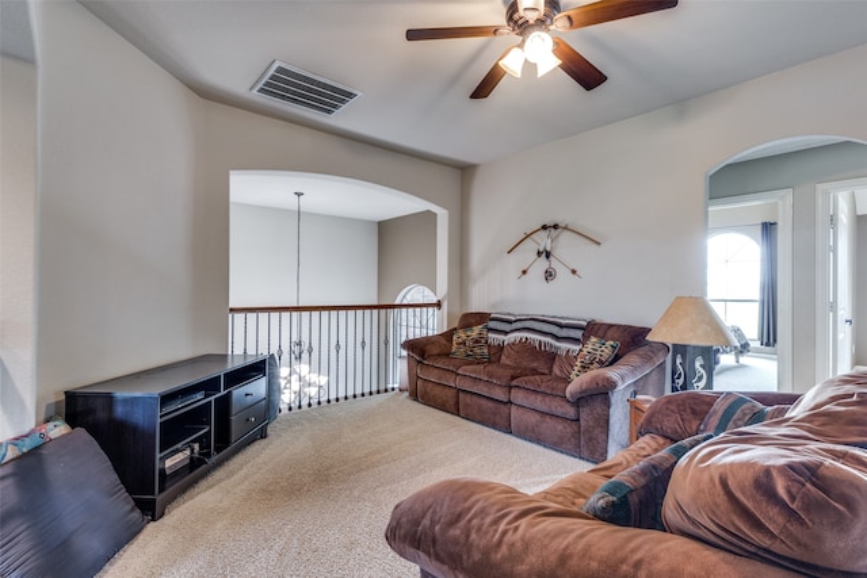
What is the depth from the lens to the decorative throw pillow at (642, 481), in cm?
91.8
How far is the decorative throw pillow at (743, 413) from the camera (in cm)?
150.5
